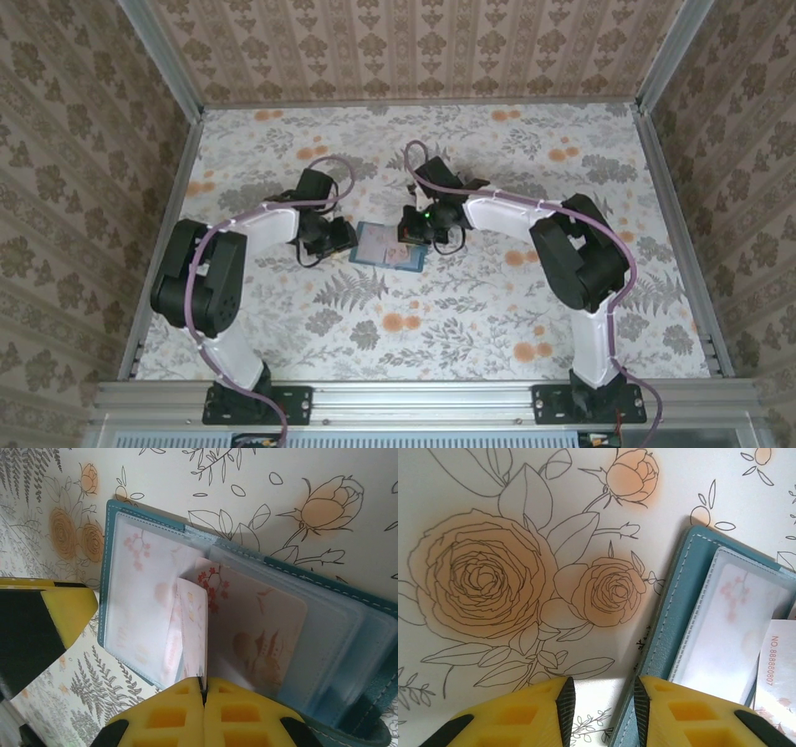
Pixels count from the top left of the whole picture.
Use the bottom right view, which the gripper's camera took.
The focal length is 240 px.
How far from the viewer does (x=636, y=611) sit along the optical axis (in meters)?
0.095

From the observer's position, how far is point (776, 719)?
126 mm

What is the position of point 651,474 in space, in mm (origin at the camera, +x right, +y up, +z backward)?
(18, 42, -82)

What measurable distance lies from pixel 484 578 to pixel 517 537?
0.052ft

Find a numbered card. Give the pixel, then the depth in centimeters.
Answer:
[779, 666], 11.8 centimeters

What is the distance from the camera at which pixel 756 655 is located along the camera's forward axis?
120 mm

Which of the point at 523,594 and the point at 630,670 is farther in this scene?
the point at 630,670

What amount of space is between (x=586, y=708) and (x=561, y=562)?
0.061 meters

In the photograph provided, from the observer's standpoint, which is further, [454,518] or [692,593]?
[692,593]

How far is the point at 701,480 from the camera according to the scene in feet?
0.292

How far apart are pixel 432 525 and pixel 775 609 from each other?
0.143 meters

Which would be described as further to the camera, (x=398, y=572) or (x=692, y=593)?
(x=692, y=593)

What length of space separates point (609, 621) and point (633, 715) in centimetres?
4.6

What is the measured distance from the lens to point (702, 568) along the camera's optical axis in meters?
0.096

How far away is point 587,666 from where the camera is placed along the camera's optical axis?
94 millimetres

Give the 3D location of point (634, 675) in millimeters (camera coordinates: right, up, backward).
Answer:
(15, -33, -103)

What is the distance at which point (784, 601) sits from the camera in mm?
118

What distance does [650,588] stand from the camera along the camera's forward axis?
9.4cm
